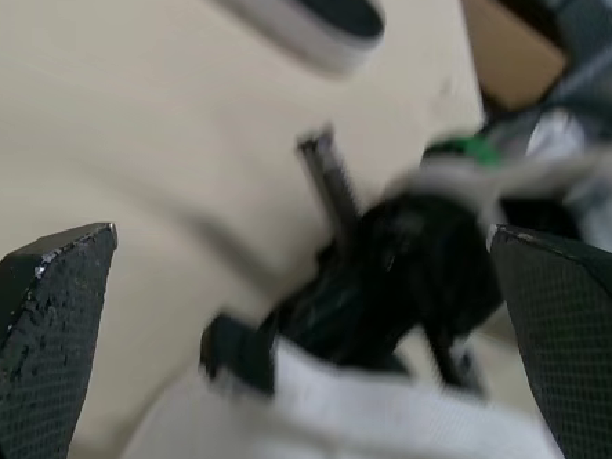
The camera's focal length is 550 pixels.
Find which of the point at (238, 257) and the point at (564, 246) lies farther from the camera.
The point at (238, 257)
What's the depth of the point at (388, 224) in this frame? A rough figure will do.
19 centimeters
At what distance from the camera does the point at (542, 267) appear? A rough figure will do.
9 centimeters
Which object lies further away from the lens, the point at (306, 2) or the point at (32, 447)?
The point at (306, 2)
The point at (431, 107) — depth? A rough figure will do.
41 centimeters
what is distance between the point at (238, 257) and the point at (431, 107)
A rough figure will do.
24 centimeters
